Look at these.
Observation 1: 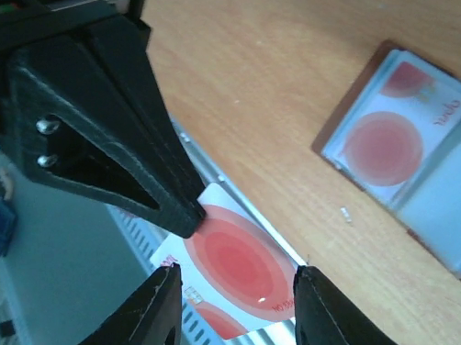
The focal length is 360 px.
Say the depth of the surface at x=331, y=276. 29.6 centimeters
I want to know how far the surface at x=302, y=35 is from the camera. 31.2 centimeters
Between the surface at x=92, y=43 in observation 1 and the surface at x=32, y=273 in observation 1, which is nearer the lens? the surface at x=92, y=43 in observation 1
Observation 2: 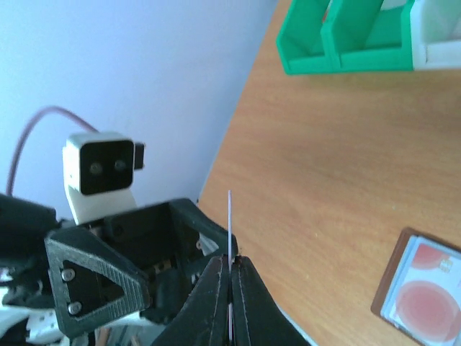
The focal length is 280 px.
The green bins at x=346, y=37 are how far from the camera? 41.7 centimeters
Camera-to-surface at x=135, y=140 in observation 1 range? 12.0 centimeters
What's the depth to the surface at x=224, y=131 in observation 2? 79.4 centimeters
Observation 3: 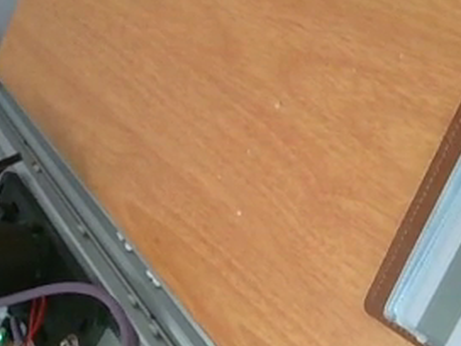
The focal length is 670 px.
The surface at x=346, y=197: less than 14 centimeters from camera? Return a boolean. false
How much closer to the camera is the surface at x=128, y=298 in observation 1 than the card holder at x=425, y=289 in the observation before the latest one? 20.6 centimeters
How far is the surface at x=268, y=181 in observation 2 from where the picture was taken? 53.4 centimeters
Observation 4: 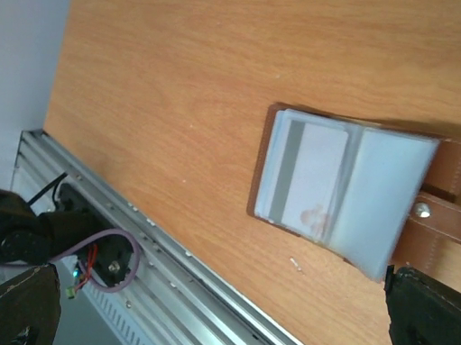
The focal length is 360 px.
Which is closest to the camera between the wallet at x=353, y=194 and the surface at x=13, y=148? the wallet at x=353, y=194
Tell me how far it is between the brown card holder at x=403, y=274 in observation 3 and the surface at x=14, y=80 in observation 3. 43.3 centimeters
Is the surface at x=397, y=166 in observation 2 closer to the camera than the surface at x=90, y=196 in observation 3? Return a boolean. true
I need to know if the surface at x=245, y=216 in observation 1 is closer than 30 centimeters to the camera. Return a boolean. true
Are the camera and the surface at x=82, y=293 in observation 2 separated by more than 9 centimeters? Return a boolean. true
